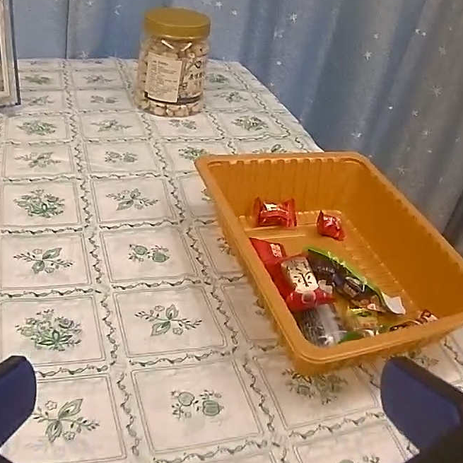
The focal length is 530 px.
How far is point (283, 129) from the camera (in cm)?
75.8
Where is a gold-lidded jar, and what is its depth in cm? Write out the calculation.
Pixel: (174, 36)
Edges: (138, 57), (206, 66)
Size in pixels = √((206 − 138)² + (66 − 57)²) = 69 px
True size ≈ 9.6 cm
Depth = focal length × true size / size in pixels = 530 × 9.6 / 69 = 73.7 cm
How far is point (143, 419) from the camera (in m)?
0.360
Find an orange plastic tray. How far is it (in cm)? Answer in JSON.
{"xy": [390, 243], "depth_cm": 54.0}
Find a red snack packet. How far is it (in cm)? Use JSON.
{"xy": [327, 224], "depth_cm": 56.4}
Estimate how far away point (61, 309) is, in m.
0.431
